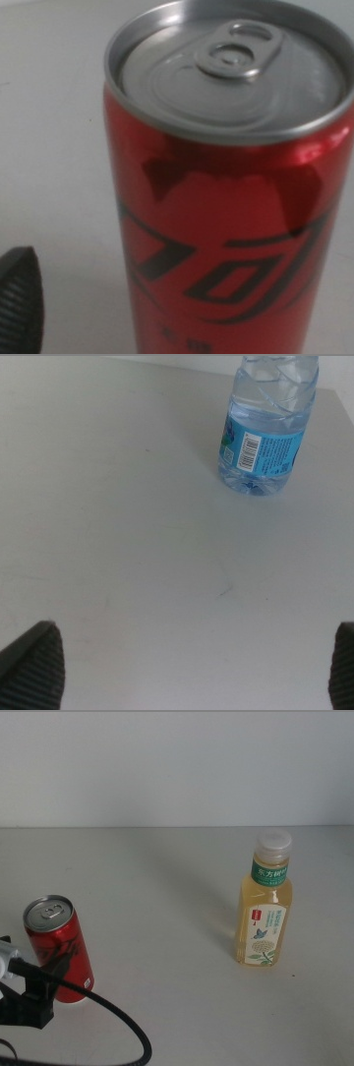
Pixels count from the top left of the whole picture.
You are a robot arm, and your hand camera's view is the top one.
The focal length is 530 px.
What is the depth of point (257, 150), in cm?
9.8
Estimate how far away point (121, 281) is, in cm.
23.6
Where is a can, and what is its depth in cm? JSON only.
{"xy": [231, 166], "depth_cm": 9.7}
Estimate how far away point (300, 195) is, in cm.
10.6
